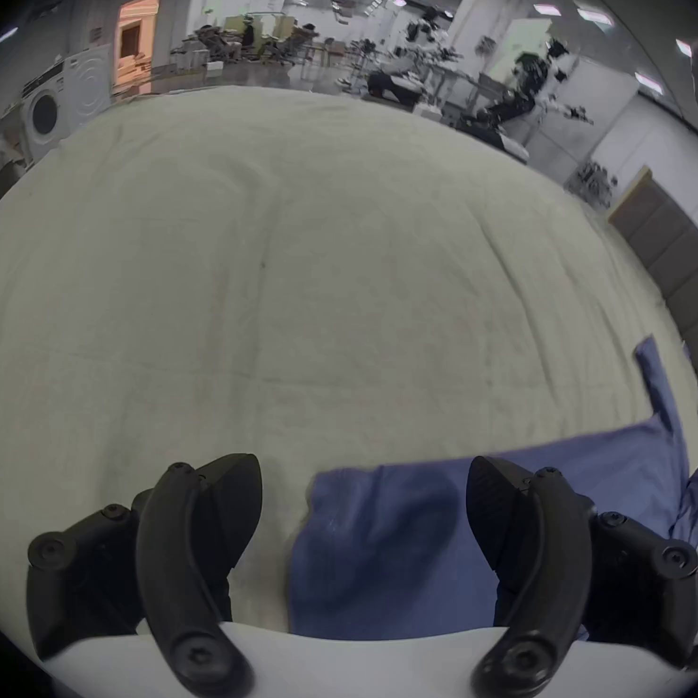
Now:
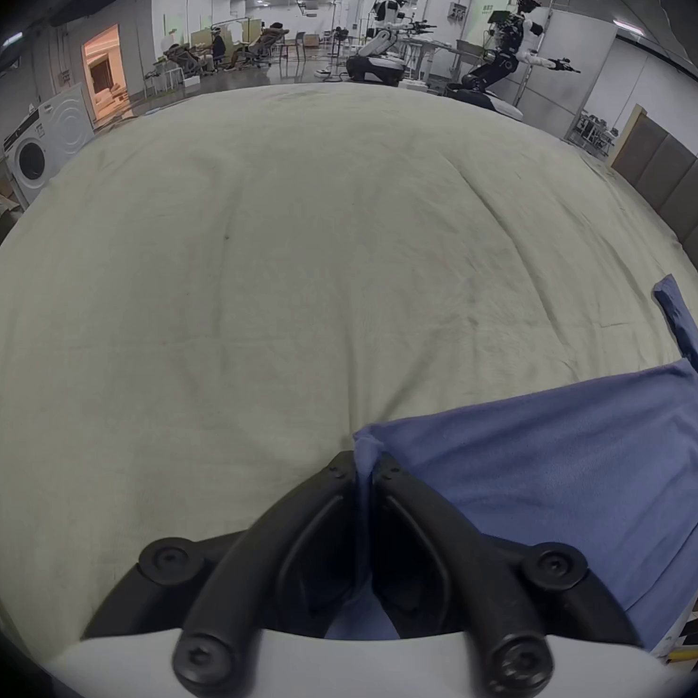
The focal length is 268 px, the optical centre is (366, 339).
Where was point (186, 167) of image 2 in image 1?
[213, 168]
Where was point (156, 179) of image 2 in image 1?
[180, 174]
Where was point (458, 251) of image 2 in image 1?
[478, 312]
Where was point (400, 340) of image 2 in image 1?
[429, 397]
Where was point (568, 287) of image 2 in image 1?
[565, 351]
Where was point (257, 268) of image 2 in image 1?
[296, 305]
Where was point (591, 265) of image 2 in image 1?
[585, 330]
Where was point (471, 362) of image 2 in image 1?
[485, 420]
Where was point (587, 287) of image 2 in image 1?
[580, 351]
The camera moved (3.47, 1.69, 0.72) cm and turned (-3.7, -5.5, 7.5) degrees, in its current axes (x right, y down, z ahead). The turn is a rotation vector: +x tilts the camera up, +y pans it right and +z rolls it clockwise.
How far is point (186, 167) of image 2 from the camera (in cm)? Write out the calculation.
In image 1: (213, 168)
Lens distortion: too large to triangulate
Estimated depth ≈ 20.3 cm
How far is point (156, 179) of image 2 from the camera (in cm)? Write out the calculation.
In image 1: (180, 174)
Lens distortion: too large to triangulate
Estimated depth ≈ 19.2 cm
